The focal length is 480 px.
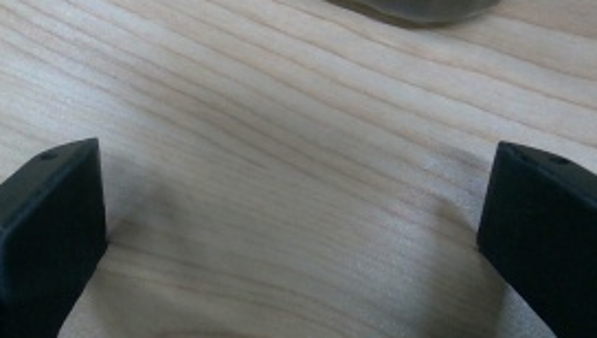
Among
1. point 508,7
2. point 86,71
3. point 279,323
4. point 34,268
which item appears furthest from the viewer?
point 508,7

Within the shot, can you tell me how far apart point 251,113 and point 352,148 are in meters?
0.025

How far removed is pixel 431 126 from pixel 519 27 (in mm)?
42

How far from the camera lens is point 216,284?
3.78 inches

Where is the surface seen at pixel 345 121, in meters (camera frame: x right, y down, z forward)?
(0.011, -0.011, 0.115)

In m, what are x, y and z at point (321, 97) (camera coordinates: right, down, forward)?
(0.005, -0.017, 0.117)

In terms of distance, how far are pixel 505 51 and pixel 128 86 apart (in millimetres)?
97

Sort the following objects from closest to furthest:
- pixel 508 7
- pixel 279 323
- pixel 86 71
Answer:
pixel 279 323, pixel 86 71, pixel 508 7

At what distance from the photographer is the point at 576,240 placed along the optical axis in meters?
0.073

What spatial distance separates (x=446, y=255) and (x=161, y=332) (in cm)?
6.0

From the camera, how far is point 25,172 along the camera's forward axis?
0.232 feet

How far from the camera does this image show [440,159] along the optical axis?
0.113 meters

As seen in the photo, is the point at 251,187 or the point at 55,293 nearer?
the point at 55,293

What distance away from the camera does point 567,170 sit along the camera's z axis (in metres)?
0.079

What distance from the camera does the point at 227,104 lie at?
11.4cm

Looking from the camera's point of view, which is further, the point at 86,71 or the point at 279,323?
the point at 86,71

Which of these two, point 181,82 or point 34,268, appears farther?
point 181,82

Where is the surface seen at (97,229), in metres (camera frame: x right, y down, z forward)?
(-0.038, 0.012, 0.088)

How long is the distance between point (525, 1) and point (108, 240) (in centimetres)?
12.6

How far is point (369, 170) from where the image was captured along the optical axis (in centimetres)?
11.0

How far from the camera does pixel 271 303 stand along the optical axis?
0.095 meters

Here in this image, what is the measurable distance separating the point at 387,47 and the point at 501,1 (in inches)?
1.47

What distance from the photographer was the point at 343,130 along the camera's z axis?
0.373 feet
